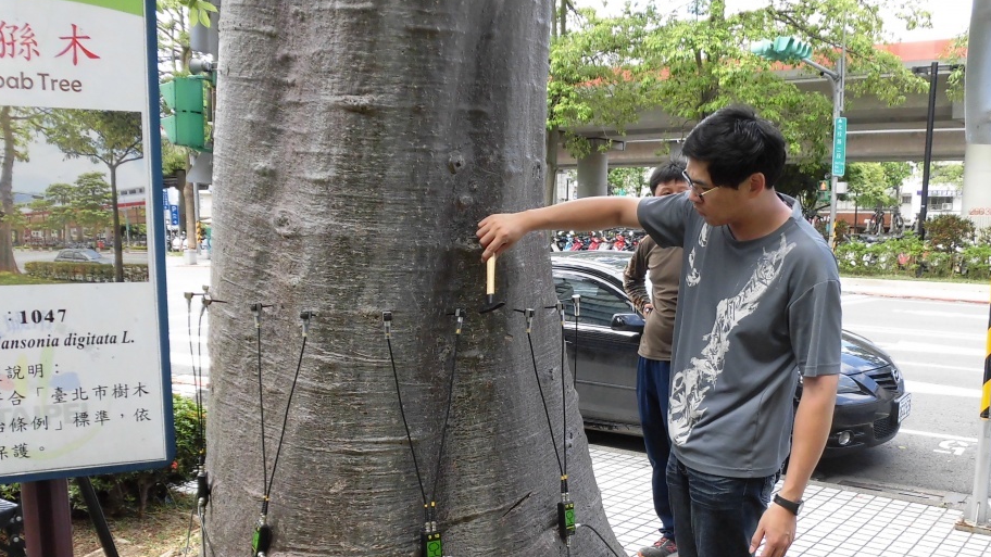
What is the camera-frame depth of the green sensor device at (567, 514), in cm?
347.9
